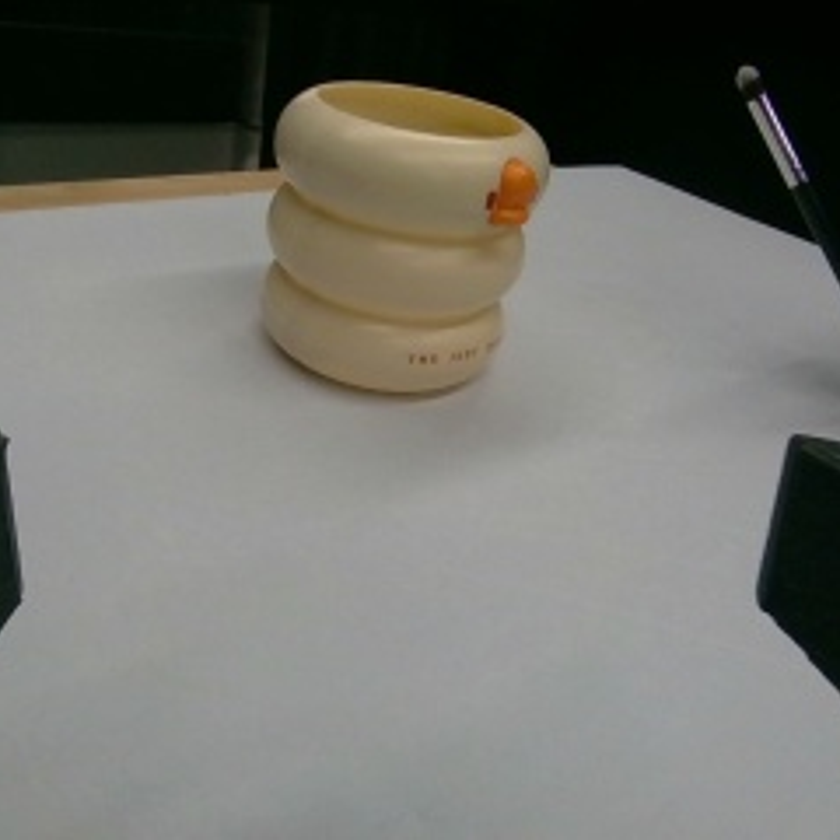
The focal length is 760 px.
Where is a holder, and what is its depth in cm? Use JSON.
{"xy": [400, 239], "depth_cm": 26.5}
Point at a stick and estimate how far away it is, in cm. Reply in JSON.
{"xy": [803, 190], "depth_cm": 31.5}
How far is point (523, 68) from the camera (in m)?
1.533
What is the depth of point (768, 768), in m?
0.184
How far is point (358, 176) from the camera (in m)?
0.253
